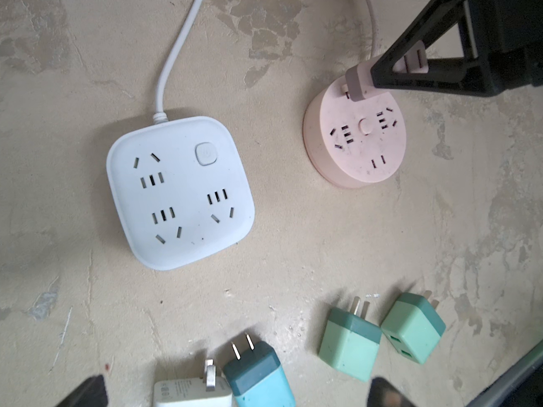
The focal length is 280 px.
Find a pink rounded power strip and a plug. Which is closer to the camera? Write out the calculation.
Pink rounded power strip: pixel (353, 133), depth ≈ 26.0 cm
Plug: pixel (254, 373), depth ≈ 20.6 cm
Compare the depths: 20.6 < 26.0
Answer: plug
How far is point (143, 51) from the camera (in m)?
0.239
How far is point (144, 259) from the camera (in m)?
0.191
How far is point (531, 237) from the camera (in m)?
0.363
